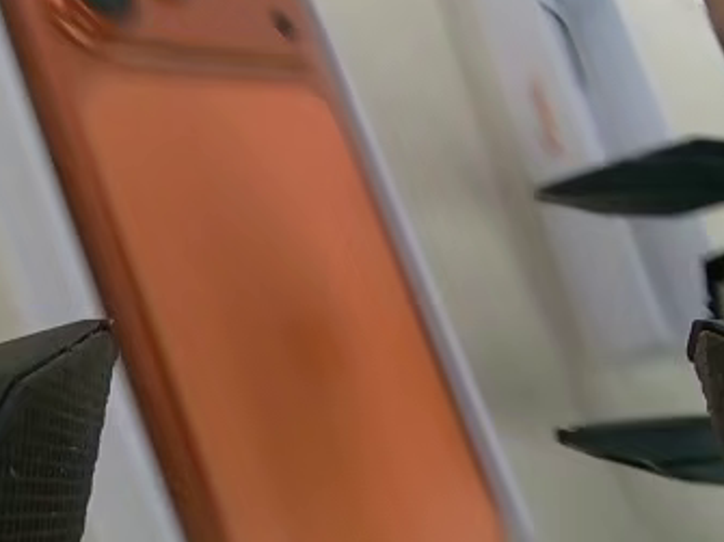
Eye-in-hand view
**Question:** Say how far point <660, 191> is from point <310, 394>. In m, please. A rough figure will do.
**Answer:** Point <660, 191> and point <310, 394> are 0.11 m apart.

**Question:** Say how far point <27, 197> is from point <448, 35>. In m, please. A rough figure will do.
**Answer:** Point <27, 197> and point <448, 35> are 0.20 m apart.

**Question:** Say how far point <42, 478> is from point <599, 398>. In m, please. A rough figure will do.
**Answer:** Point <42, 478> and point <599, 398> are 0.24 m apart.

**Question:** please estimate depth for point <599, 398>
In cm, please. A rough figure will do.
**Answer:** In this image, the depth of point <599, 398> is roughly 29 cm.

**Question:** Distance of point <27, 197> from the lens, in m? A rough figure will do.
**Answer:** Point <27, 197> has a depth from the camera of 0.14 m.

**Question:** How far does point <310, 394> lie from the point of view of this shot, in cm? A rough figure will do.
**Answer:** From where the picture was taken, point <310, 394> is about 16 cm away.

